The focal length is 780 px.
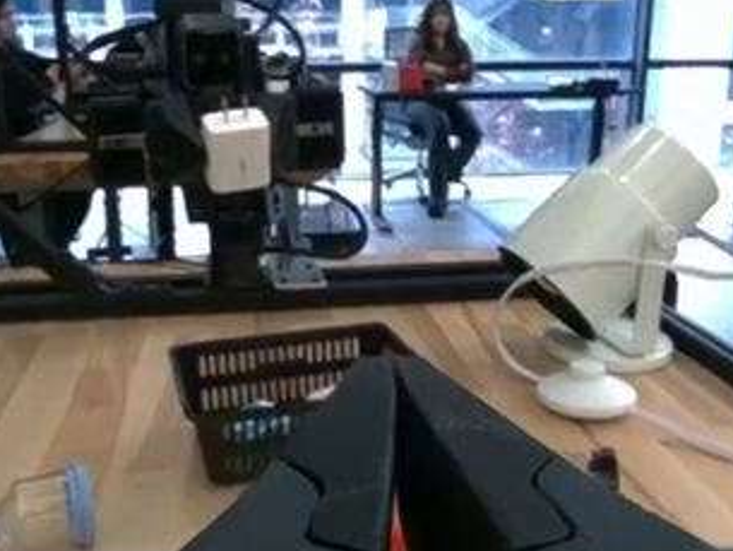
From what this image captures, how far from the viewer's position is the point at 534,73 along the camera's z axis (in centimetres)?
460.7

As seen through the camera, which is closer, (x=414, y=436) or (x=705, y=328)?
(x=414, y=436)

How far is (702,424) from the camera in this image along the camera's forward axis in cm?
53.9

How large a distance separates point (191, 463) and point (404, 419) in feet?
1.395

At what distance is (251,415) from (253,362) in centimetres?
9.2

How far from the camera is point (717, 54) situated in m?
4.669

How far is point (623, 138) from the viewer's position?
0.647 m

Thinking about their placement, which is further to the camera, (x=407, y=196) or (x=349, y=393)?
(x=407, y=196)

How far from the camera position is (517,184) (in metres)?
4.521

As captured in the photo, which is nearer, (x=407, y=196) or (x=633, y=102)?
(x=407, y=196)

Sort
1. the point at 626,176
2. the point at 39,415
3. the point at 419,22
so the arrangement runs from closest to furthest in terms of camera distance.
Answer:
the point at 39,415 < the point at 626,176 < the point at 419,22

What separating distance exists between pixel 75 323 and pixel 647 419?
49.8 cm

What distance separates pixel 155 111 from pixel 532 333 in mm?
373

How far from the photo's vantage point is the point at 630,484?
1.540 feet

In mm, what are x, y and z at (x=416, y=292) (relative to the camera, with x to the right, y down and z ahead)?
(49, 16, 781)

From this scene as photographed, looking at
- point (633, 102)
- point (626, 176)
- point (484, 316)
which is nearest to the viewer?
point (626, 176)

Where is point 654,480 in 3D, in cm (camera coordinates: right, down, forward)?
(17.0, 12.1, 47.3)

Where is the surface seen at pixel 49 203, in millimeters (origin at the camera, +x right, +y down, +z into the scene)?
(-714, -162, 1723)

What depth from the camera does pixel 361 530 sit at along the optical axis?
62mm

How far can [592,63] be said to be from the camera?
15.159 feet

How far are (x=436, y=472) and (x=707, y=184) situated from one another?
1.975 feet

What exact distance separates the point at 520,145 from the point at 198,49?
4.135 m

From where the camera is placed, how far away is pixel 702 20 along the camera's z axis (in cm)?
461.5
